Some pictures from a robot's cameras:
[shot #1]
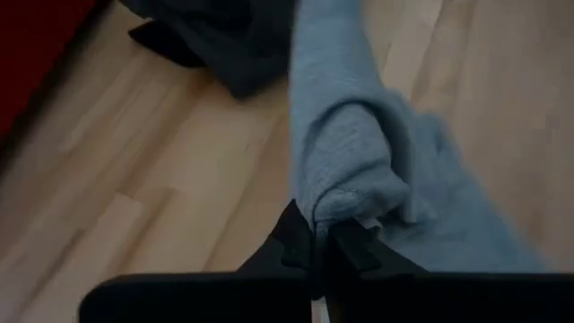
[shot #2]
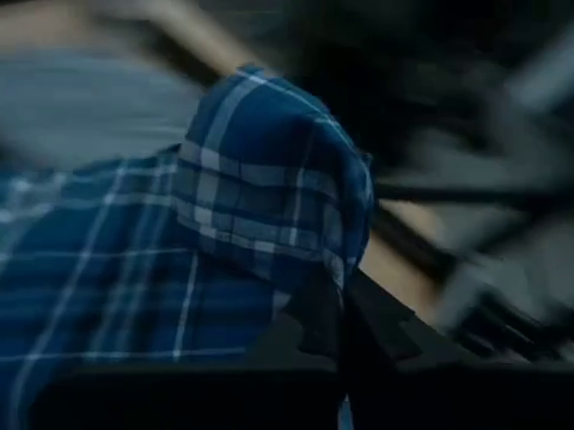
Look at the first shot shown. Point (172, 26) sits 36 cm from the camera.
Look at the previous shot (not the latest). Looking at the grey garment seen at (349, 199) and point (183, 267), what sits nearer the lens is the grey garment seen at (349, 199).
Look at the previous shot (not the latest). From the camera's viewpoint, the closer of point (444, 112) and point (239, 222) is point (239, 222).
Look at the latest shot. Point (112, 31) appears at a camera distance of 57 cm.
